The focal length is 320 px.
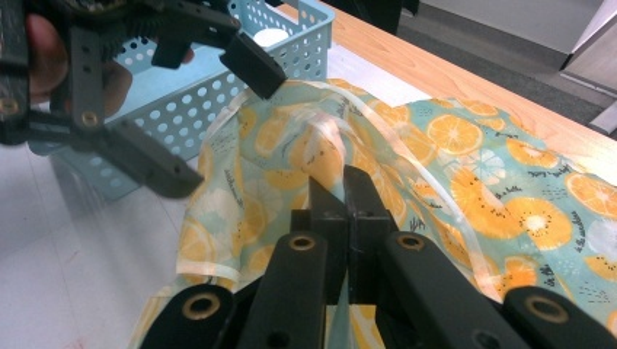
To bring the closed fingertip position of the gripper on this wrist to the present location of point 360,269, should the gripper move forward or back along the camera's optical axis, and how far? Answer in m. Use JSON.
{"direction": "back", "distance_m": 0.034}

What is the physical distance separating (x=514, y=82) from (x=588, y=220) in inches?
53.38

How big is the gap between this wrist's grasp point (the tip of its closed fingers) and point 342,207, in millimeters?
26

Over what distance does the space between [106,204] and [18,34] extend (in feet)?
0.72

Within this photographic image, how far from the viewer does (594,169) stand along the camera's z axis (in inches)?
12.11

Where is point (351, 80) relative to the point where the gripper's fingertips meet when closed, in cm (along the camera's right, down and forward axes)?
(4.5, -12.2, 28.0)

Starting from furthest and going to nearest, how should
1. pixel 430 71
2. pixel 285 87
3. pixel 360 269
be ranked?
pixel 430 71
pixel 285 87
pixel 360 269

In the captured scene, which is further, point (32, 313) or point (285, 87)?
point (32, 313)

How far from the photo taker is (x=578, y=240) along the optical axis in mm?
237

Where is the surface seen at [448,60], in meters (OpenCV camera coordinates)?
(0.665, -0.536, 1.484)

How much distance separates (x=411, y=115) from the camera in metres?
0.33

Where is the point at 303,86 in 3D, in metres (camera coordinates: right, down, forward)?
(-0.003, -0.055, 0.197)

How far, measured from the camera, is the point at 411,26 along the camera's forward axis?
5.552 ft

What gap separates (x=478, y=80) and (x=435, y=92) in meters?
0.06

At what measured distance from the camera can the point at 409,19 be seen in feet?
5.71

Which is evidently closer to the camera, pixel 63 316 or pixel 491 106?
pixel 63 316

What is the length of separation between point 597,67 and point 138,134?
184.4 centimetres

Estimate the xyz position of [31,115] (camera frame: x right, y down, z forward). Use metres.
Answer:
(-0.097, -0.021, 0.110)

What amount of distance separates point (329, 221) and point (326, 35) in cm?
30.0

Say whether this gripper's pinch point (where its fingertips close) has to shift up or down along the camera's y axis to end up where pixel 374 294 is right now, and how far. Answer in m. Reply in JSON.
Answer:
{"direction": "down", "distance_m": 0.024}

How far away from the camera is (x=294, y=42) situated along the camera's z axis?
1.023ft

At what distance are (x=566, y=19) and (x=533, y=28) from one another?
0.12 metres

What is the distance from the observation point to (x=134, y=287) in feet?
0.81

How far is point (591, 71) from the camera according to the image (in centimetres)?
133.4

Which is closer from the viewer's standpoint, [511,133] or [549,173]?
[549,173]

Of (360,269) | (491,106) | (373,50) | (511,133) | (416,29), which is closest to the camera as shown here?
(360,269)

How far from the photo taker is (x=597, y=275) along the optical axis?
0.723ft
